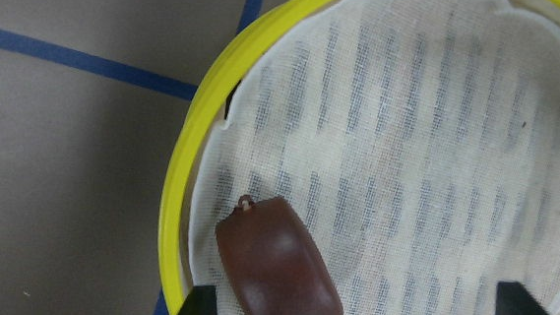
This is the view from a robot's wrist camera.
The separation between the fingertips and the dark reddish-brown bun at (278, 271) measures 3.5 centimetres.
